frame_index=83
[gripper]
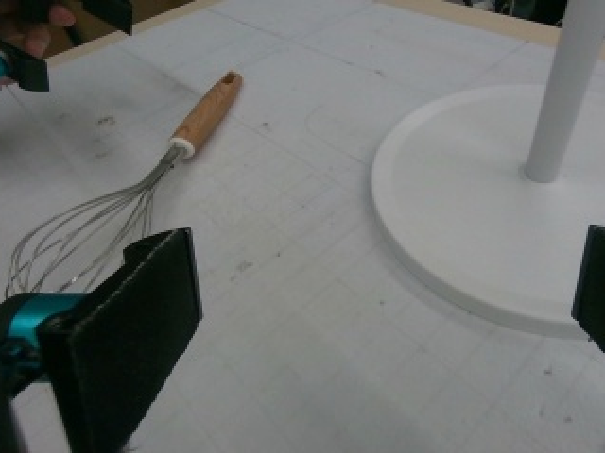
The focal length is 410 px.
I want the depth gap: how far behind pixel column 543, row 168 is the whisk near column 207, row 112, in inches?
4.6 in
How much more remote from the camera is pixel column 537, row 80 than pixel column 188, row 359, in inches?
4.3 in
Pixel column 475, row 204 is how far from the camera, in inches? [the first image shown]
8.8 in
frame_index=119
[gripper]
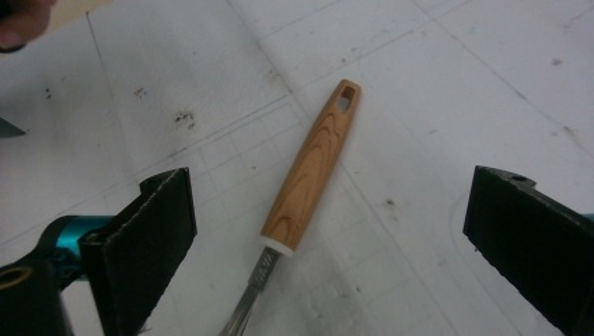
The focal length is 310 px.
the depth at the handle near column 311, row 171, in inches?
6.8 in
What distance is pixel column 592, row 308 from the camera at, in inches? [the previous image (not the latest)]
3.3 in
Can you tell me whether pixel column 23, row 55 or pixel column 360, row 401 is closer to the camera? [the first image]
pixel column 360, row 401
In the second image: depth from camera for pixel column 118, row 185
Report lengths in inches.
8.2 in
